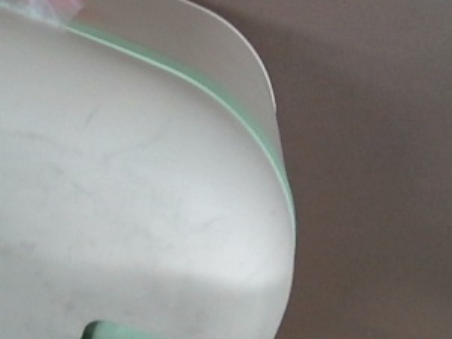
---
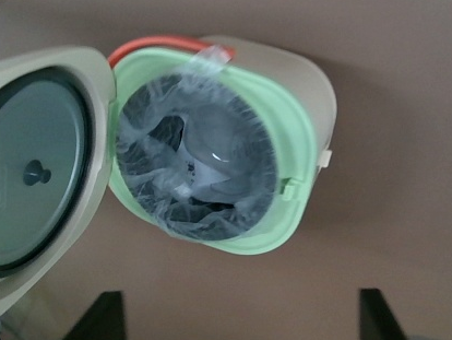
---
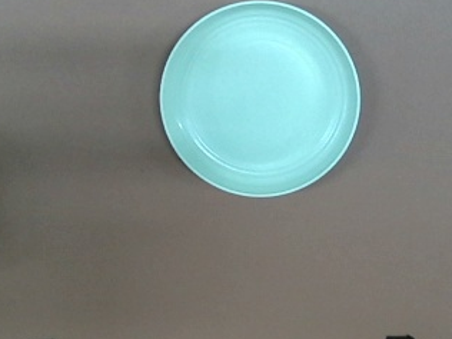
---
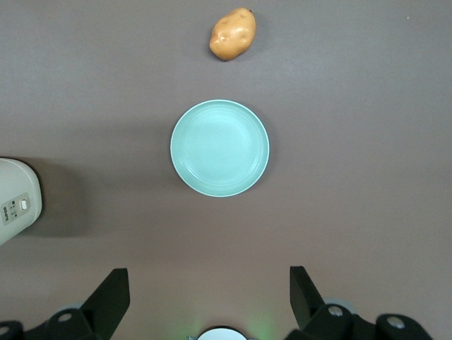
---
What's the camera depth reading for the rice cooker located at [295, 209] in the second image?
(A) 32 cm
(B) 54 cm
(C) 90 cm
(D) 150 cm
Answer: (A)
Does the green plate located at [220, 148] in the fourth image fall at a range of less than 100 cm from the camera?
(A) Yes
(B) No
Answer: (A)
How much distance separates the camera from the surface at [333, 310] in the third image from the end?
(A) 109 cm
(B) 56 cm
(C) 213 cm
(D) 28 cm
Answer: (B)
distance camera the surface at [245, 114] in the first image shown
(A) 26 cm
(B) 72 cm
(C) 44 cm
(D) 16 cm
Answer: (D)
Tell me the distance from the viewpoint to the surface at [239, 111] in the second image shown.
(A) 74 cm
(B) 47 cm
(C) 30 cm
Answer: (C)
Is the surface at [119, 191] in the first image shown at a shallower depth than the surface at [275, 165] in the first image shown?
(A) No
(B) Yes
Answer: (B)
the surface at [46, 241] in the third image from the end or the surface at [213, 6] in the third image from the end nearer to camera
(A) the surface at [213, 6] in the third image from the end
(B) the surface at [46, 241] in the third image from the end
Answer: (B)
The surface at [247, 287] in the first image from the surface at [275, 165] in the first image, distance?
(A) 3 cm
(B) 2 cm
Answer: (A)
